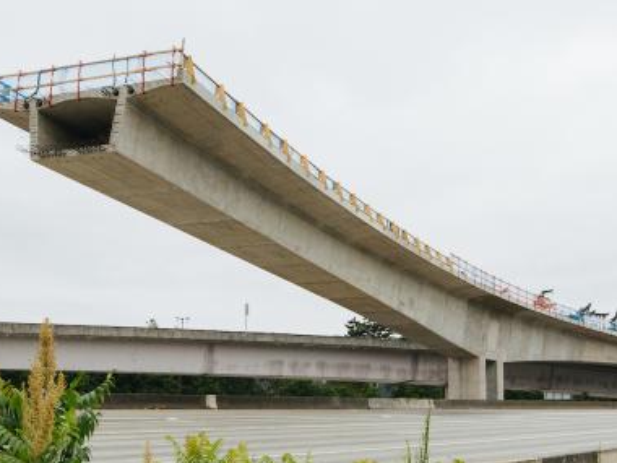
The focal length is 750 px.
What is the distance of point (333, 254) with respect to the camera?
3816 cm

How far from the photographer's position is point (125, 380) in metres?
55.6

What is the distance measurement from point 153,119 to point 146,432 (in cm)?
1076

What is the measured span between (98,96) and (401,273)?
2412 cm

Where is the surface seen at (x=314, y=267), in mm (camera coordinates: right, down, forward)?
(212, 1858, 36965)

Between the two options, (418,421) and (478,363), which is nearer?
(418,421)

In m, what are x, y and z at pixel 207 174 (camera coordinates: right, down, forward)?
(-3.99, -2.12, 29.31)

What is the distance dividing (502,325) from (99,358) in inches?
1130

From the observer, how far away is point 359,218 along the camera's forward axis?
119 ft

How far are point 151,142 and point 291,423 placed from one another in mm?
12851

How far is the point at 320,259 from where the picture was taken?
1456 inches

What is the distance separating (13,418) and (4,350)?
3929 centimetres

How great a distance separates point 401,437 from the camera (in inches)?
952

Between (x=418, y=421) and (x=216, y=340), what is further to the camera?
(x=216, y=340)

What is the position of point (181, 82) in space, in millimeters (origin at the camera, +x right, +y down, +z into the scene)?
(-4157, -4732, 24544)

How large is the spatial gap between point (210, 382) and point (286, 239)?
3593 cm

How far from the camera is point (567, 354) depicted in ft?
203

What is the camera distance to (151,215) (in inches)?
1191

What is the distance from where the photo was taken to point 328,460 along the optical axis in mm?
18088

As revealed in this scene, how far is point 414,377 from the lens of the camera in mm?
56399
